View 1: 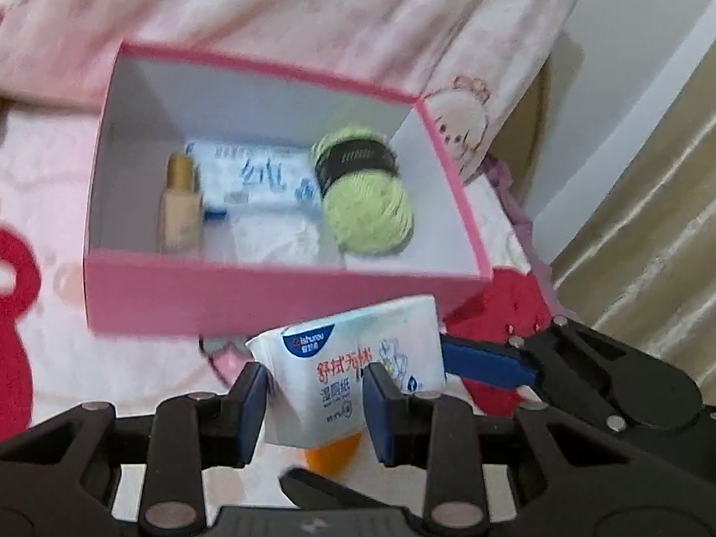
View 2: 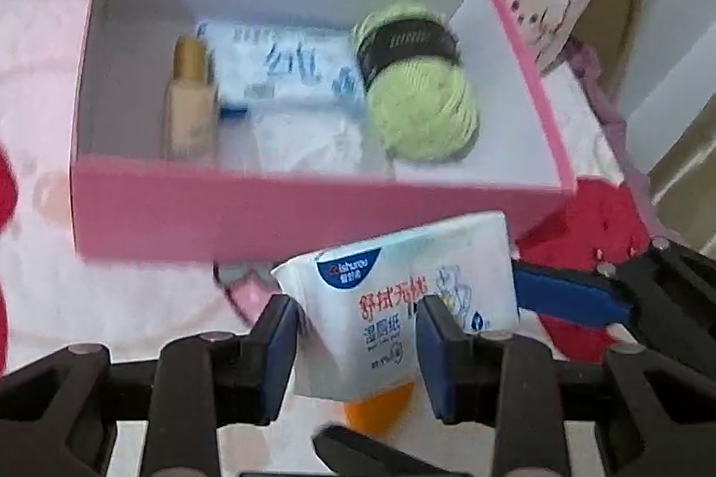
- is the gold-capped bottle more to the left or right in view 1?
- Left
